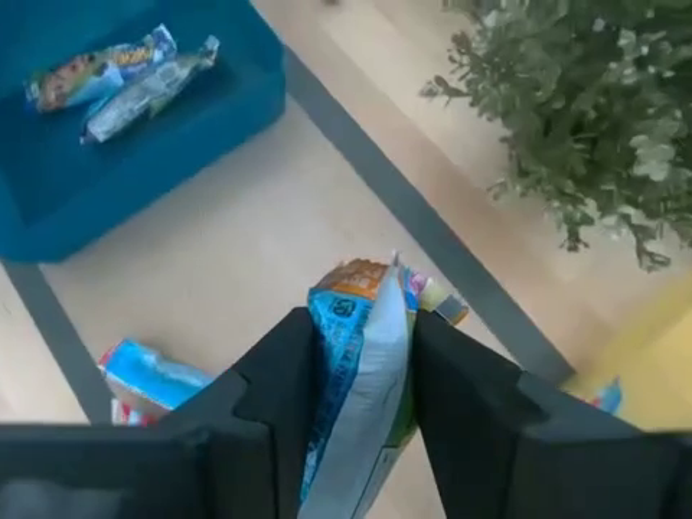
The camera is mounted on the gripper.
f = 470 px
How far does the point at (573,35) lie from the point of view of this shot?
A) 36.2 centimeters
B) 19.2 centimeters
B
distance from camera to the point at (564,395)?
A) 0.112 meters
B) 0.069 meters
B
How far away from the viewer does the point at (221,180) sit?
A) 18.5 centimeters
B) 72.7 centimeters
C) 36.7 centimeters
C
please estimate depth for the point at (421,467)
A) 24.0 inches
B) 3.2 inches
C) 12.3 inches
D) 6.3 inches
C
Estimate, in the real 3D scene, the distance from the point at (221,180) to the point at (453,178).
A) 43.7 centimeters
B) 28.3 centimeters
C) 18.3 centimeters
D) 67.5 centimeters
C
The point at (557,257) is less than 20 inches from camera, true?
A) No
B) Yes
B
